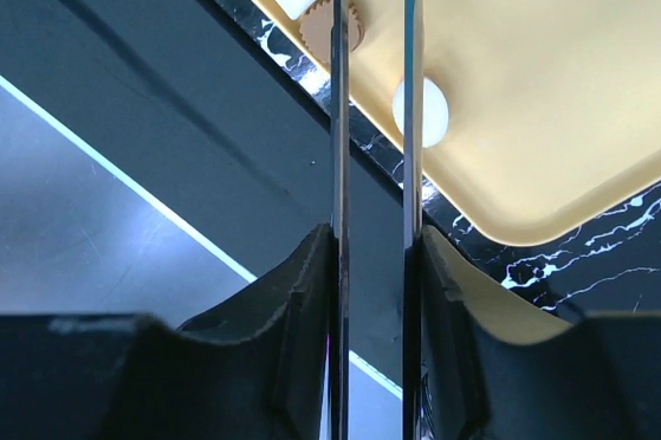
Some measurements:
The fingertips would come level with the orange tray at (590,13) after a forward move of 11.7cm.
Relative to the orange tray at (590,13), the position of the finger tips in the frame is lower.
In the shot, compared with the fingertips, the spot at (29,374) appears lower.
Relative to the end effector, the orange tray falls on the right.
